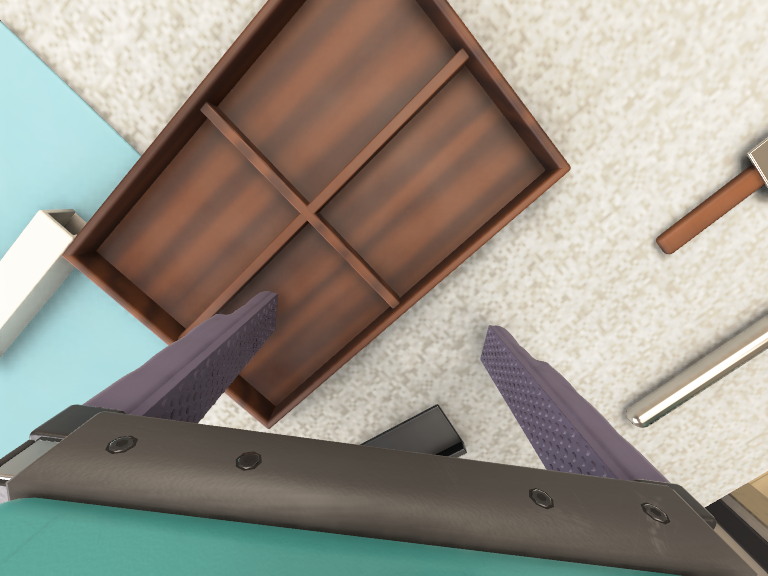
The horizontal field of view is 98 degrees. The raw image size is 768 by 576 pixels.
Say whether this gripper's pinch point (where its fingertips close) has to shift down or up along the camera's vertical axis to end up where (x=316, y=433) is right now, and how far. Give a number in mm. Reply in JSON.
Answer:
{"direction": "down", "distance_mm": 83}

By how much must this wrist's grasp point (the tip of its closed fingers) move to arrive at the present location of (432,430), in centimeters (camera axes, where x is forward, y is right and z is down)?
(3.5, 3.6, 7.8)

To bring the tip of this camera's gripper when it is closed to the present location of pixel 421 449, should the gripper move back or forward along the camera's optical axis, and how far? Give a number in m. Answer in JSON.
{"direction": "forward", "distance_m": 0.039}

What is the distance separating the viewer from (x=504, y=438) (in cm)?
24.6

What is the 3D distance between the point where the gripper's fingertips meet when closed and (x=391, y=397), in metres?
0.062

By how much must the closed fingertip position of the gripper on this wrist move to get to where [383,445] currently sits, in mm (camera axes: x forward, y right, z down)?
(39, 1, 91)

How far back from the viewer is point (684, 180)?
197 millimetres

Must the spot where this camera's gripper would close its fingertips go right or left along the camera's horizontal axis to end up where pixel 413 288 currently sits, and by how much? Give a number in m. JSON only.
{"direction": "right", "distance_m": 0.019}

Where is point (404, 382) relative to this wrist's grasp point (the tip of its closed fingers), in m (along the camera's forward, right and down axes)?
(0.028, 0.016, 0.042)

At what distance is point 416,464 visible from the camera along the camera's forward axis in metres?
0.071

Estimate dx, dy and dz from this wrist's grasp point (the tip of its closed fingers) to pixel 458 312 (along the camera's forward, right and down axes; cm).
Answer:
(1.4, 5.0, -0.8)

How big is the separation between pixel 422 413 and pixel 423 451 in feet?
0.105

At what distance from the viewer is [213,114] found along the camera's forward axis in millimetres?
175

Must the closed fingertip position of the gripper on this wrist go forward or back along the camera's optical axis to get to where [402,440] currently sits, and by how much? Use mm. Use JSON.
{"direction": "forward", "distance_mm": 37}

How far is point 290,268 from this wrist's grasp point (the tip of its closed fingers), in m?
0.068

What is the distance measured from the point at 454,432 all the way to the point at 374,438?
58 mm

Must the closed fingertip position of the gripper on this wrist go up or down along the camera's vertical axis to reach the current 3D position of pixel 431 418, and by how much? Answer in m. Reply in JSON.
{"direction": "down", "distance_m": 0.069}

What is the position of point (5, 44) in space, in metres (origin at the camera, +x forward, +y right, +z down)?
(0.180, -0.203, -0.131)

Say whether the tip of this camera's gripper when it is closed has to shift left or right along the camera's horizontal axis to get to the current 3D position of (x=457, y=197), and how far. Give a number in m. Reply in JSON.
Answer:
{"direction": "right", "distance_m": 0.044}
